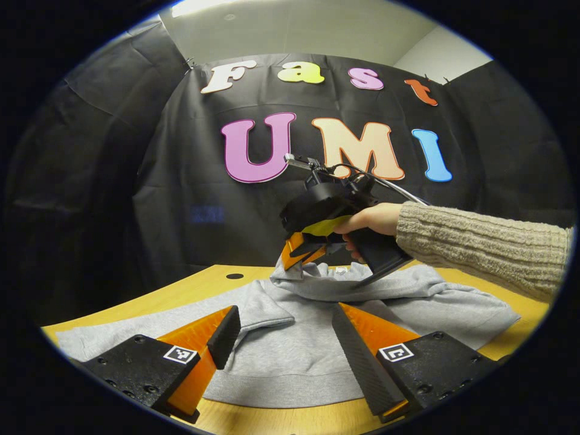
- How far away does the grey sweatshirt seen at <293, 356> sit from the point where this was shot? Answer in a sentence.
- The picture puts the grey sweatshirt seen at <293, 356> at a depth of 15.9cm.
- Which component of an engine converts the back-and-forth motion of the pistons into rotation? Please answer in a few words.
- The crankshaft
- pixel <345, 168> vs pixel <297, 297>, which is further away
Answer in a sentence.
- Measured from the camera, the farther of pixel <345, 168> and pixel <297, 297> is pixel <345, 168>.
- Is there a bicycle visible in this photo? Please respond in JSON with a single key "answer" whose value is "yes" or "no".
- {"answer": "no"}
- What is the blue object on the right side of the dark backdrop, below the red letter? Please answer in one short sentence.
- It is a decorative letter "I".
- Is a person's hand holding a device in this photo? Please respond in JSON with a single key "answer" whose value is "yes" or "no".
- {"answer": "yes"}
